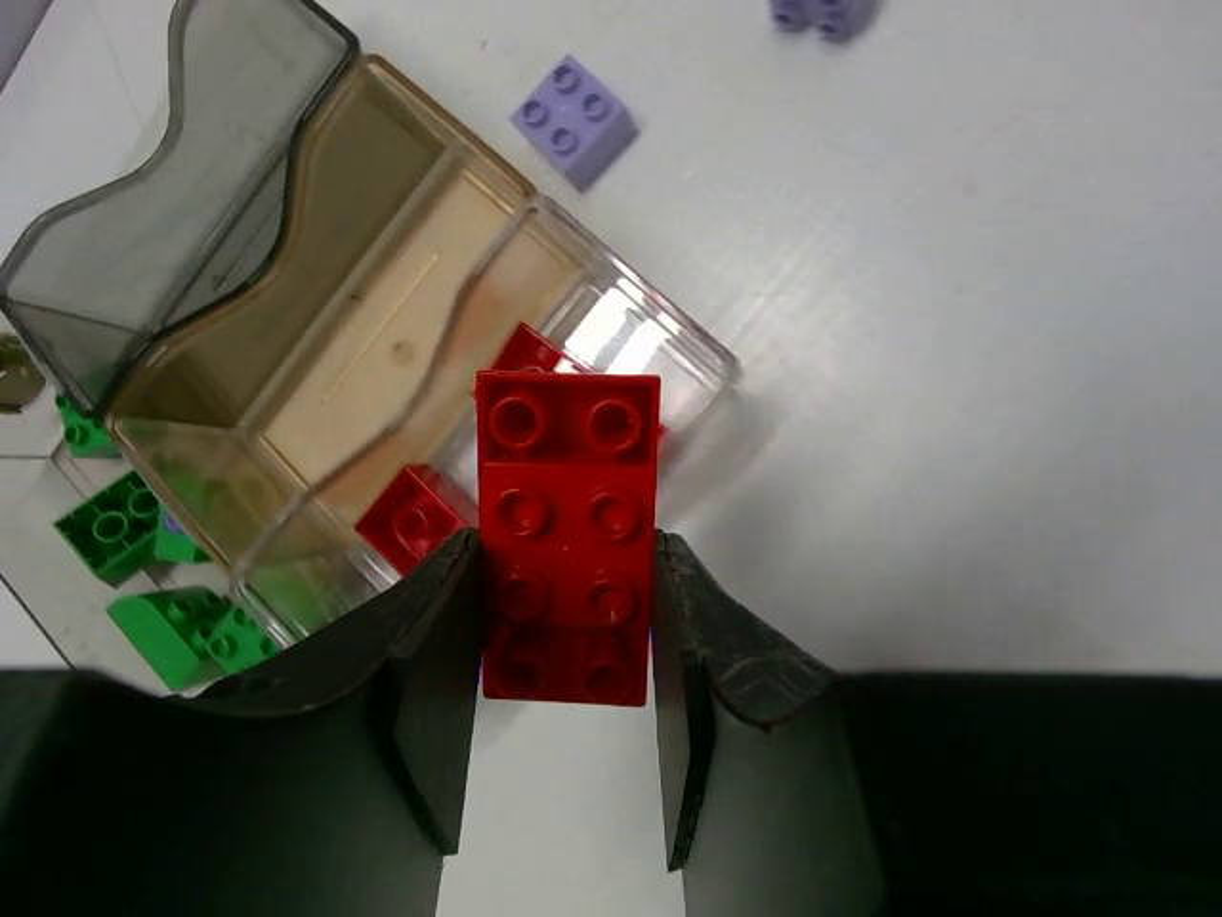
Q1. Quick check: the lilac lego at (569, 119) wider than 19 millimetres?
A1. Yes

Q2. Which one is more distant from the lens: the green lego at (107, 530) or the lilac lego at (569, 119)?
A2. The green lego

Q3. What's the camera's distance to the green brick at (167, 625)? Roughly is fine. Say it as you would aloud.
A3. Two hundred ninety-two millimetres

